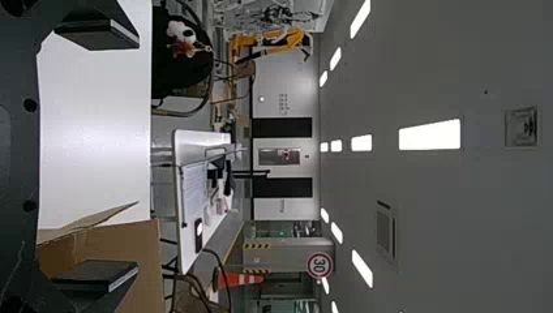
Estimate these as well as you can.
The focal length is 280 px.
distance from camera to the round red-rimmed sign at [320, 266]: 485.1 cm
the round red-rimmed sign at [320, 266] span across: 42.9 cm
